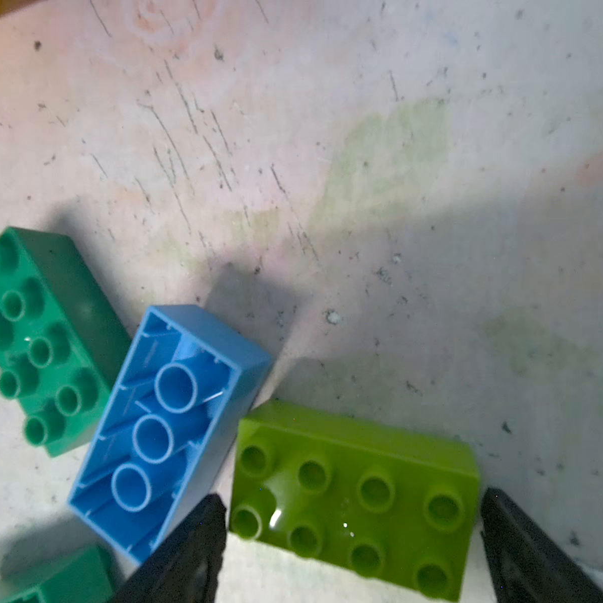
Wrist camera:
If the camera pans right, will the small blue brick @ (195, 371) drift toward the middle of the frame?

no

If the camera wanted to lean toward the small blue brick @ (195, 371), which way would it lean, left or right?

left

